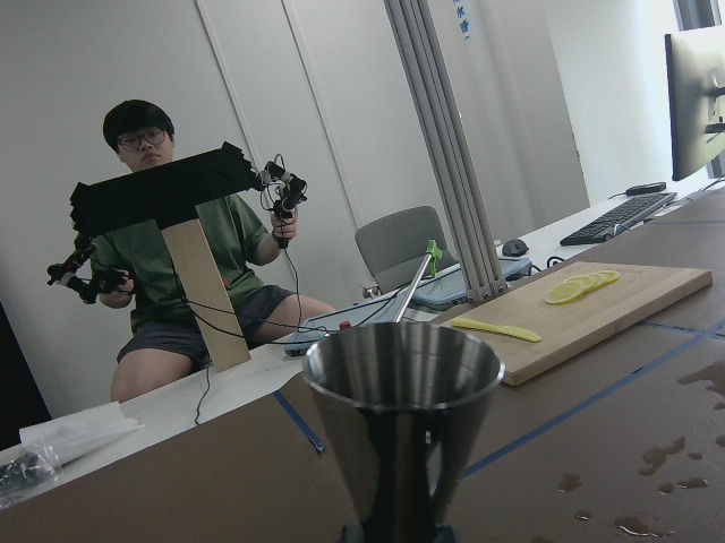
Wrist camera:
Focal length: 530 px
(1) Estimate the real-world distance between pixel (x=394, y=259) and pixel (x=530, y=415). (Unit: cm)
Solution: Somewhere around 206.4 cm.
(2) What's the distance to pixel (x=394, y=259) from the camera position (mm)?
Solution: The camera is 2570 mm from pixel (x=394, y=259).
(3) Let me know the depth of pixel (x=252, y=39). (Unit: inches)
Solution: I'd estimate 102.6 in.
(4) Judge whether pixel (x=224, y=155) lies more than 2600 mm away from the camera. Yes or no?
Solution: no
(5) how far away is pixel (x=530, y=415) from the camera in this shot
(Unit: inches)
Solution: Estimated at 20.3 in.
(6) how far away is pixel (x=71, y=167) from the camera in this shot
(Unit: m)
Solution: Looks like 2.339 m.
